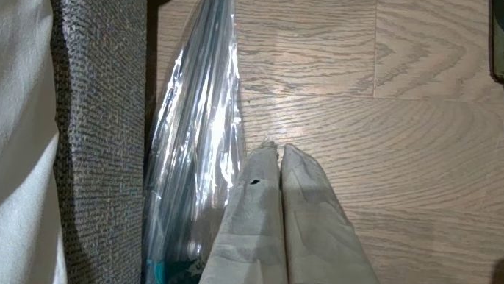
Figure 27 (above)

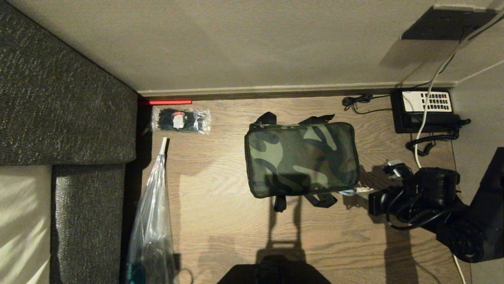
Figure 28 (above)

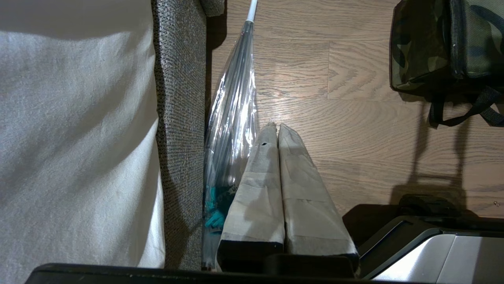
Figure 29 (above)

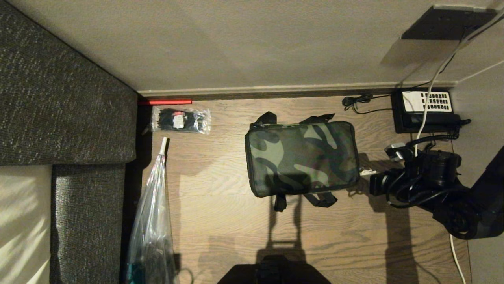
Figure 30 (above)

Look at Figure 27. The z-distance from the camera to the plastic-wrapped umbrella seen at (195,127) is 547 mm.
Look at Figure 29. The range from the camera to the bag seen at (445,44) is 410 mm.
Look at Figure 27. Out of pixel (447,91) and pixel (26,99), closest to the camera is pixel (26,99).
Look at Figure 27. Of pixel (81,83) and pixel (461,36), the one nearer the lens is pixel (81,83).
